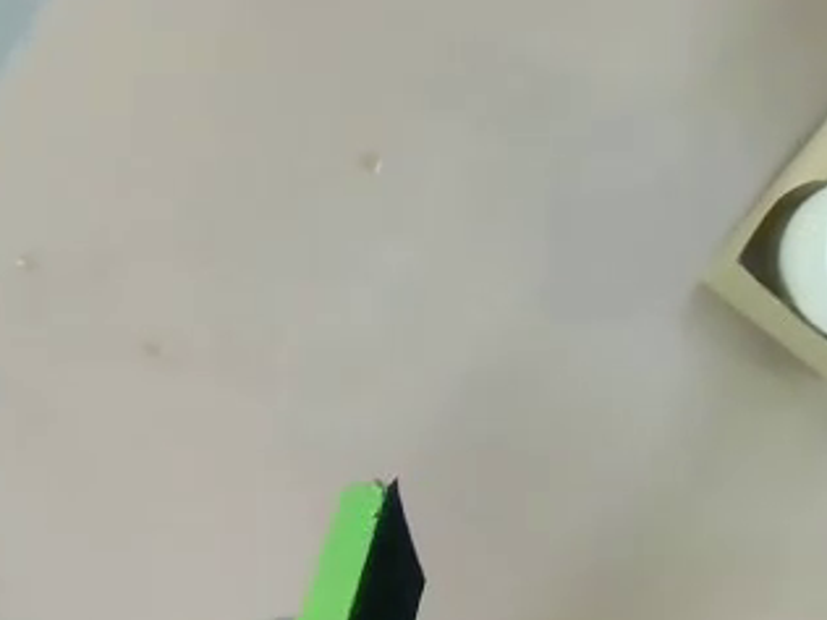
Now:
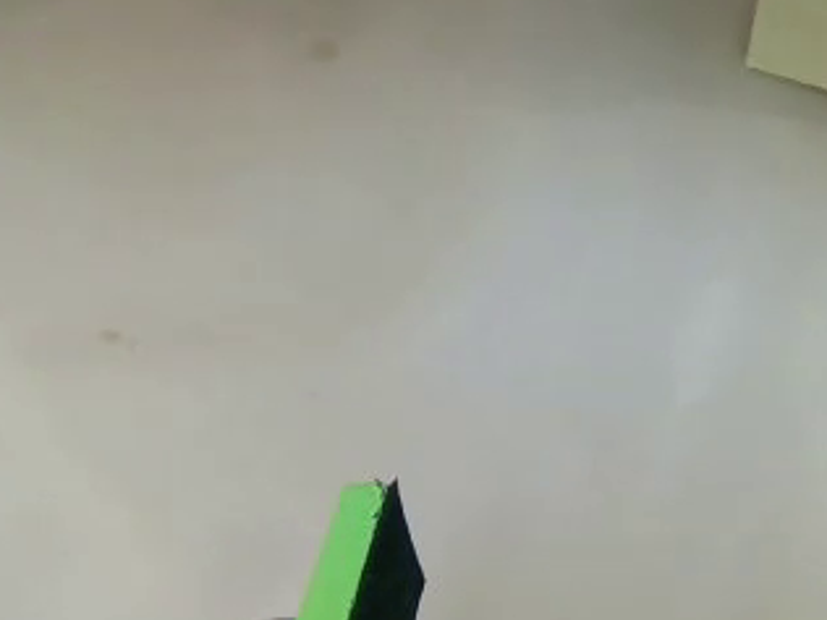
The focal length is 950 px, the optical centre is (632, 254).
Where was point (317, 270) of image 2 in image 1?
[327, 347]
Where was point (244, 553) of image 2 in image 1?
[224, 544]
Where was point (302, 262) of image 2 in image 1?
[316, 337]
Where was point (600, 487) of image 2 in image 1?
[502, 570]
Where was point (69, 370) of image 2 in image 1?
[109, 364]
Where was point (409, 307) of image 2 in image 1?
[392, 397]
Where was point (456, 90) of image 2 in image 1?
[471, 228]
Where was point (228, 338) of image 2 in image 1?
[245, 379]
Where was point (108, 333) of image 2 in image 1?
[147, 345]
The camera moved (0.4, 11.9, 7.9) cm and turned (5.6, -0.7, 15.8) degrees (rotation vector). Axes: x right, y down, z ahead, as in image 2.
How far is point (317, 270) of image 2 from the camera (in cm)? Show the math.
Match in image 1: (327, 347)
Lens distortion: too large to triangulate
Depth by eye ≈ 36.0 cm
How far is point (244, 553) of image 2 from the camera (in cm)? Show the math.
Match in image 1: (224, 544)
Lens distortion: too large to triangulate
Depth by eye ≈ 33.5 cm
